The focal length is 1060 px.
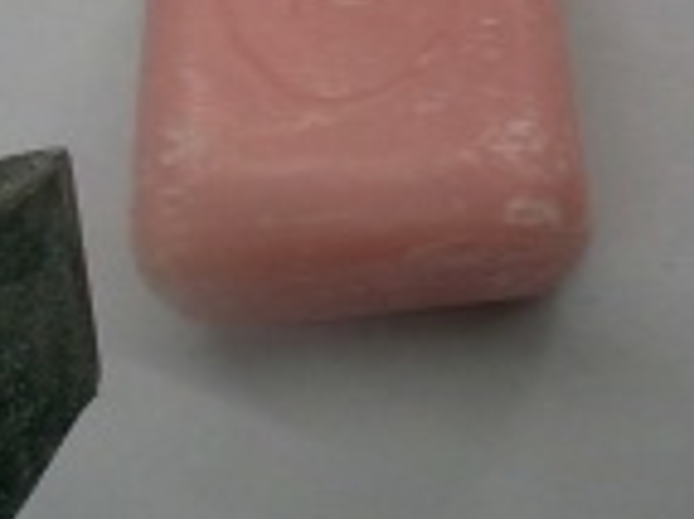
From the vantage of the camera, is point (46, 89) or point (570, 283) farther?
point (46, 89)

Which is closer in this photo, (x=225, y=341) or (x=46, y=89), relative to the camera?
(x=225, y=341)

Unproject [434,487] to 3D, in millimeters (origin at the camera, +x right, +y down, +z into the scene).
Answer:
(11, 27, 131)

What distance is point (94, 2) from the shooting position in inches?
6.62

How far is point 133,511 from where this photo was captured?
0.138 metres

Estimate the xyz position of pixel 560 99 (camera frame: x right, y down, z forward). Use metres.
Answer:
(0.025, -0.018, 0.119)

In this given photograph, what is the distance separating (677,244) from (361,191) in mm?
46

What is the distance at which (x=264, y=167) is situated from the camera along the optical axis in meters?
0.120

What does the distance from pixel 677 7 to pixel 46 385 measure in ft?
0.337

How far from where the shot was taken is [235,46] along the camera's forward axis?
12.6 centimetres

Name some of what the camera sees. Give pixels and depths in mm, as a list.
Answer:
- bar (351,36): 124 mm

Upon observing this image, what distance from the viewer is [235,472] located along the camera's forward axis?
0.137 metres

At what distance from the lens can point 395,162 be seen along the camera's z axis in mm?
117

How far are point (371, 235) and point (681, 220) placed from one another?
0.046 meters

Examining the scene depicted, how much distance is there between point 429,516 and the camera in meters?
0.130

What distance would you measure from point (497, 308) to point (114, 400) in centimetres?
5.0

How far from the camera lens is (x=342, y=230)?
118mm
